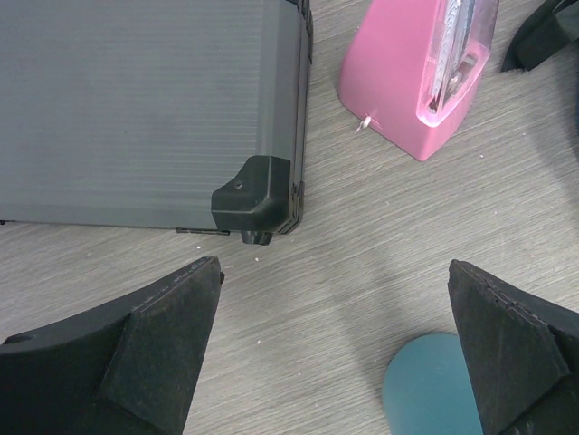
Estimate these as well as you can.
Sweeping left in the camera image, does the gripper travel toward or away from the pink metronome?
away from

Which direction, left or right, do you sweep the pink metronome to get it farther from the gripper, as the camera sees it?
right

